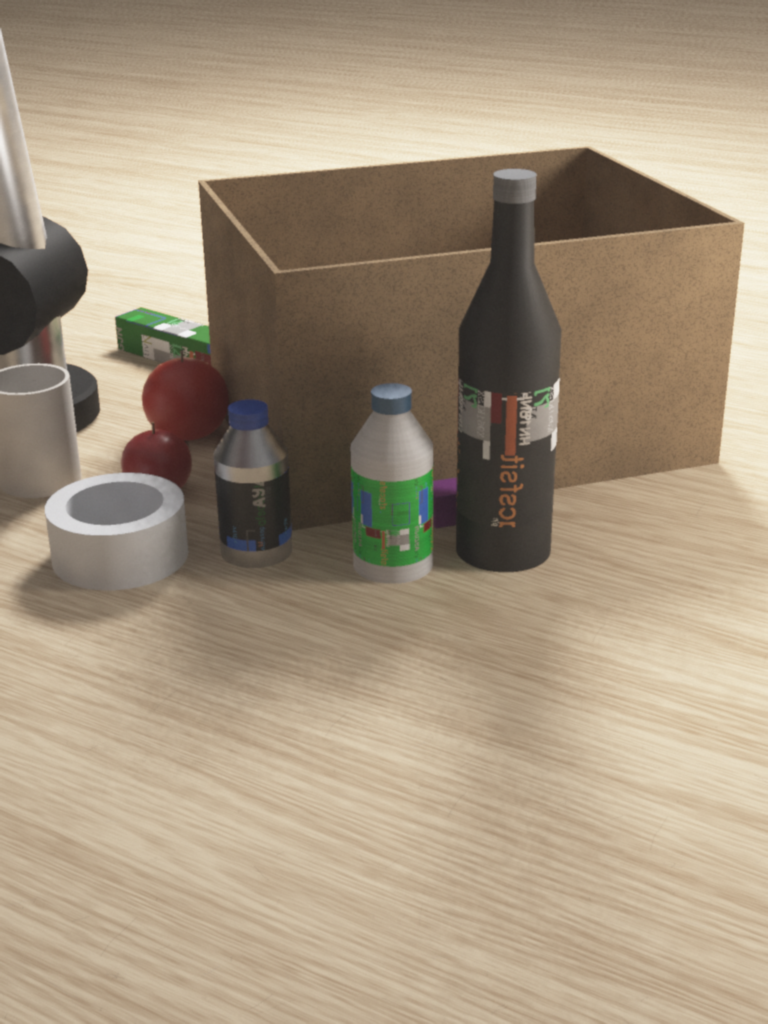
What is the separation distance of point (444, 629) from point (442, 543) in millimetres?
130

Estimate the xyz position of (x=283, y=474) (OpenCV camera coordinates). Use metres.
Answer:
(-0.078, -0.029, 1.083)

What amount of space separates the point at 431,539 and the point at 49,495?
355mm

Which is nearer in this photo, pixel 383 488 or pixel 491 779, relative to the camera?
pixel 491 779

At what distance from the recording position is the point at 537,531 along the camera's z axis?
1085 millimetres

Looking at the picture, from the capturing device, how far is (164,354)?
149.3 cm

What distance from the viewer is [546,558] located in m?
1.108

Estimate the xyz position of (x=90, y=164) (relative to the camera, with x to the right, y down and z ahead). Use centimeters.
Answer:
(-48.1, -56.9, 230.2)

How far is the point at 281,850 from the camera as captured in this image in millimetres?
810

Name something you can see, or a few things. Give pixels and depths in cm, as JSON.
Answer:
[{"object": "bottle", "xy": [508, 396], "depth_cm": 102.5}]

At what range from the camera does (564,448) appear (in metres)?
1.206

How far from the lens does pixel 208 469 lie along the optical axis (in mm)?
1265

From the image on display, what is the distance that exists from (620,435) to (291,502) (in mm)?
295

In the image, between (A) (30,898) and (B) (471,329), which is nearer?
(A) (30,898)

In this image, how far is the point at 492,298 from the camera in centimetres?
101.0

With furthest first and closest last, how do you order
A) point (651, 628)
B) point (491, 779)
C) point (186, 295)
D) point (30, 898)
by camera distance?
point (186, 295), point (651, 628), point (491, 779), point (30, 898)

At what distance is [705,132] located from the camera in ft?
8.068

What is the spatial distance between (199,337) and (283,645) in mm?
546
